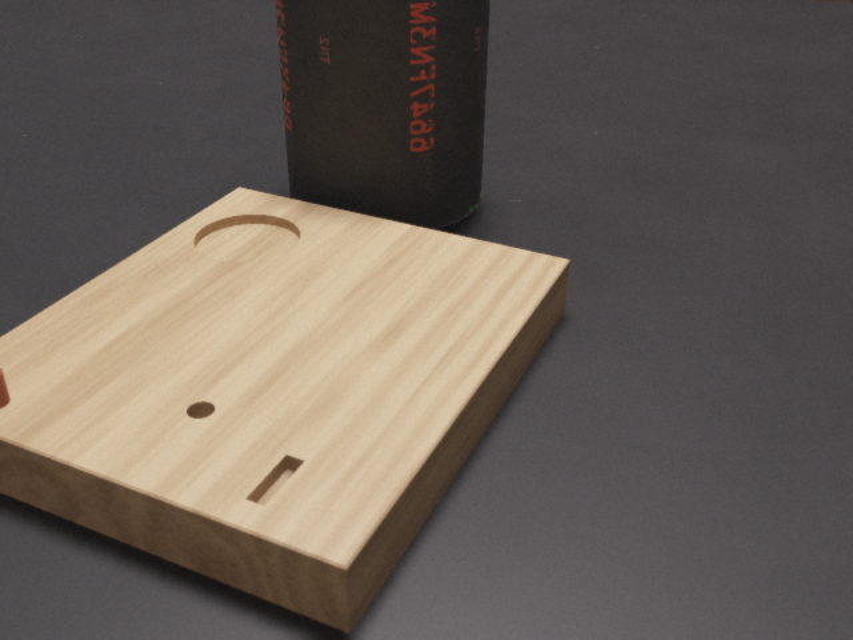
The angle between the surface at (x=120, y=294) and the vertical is 90°.
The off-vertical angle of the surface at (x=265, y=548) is 0°.
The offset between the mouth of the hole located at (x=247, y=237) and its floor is 0.004 m.
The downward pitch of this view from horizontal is 32°.
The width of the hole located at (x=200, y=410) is 0.007 m.
